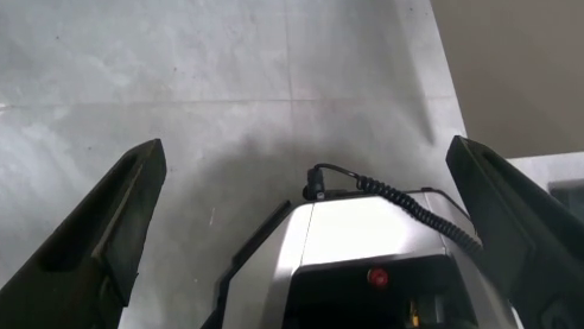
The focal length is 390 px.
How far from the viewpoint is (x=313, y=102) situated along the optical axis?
0.822m

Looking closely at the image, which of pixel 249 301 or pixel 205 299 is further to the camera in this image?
pixel 205 299

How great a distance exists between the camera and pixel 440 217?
0.582 meters

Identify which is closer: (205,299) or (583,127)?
(583,127)

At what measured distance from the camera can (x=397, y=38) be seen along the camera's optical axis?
0.878 metres

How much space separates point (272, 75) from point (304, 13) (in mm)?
153

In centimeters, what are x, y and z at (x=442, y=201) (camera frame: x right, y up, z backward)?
(22.6, -5.6, -59.2)

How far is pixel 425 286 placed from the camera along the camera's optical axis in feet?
1.890

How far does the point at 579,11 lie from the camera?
1.679ft

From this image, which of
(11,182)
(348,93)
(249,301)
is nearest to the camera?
(249,301)

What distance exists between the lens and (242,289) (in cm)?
52.4

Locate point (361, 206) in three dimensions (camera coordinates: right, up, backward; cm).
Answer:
(9.9, -6.0, -56.2)

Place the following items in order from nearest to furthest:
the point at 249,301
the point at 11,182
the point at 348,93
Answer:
the point at 249,301 < the point at 11,182 < the point at 348,93

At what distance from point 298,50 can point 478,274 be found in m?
0.539

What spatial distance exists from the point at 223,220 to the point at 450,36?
22.15 inches

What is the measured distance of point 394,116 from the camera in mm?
865

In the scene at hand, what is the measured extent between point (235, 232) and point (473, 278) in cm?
42.5

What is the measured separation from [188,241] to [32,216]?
27.9 centimetres

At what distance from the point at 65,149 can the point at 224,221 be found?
0.323 metres

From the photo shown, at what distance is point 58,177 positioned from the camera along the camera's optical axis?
27.32 inches

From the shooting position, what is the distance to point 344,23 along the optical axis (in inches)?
33.42

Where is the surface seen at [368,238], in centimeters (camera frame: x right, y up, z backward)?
(10.9, -10.6, -56.1)

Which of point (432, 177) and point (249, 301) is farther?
point (432, 177)
